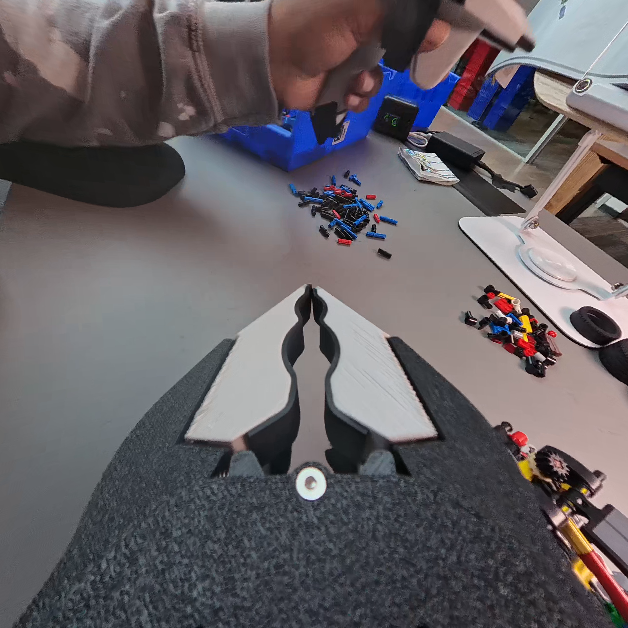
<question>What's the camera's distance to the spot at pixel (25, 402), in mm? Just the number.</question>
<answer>145</answer>
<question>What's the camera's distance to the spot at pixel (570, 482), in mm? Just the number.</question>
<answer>133</answer>
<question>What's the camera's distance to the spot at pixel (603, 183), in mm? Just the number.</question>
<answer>1268</answer>
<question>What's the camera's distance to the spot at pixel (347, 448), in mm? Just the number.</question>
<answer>74</answer>
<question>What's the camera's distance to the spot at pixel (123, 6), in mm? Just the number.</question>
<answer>185</answer>
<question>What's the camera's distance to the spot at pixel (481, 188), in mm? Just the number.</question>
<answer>488</answer>
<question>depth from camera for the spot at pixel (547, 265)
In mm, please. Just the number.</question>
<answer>343</answer>
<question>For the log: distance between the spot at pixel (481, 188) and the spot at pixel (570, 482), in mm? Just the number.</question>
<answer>510</answer>
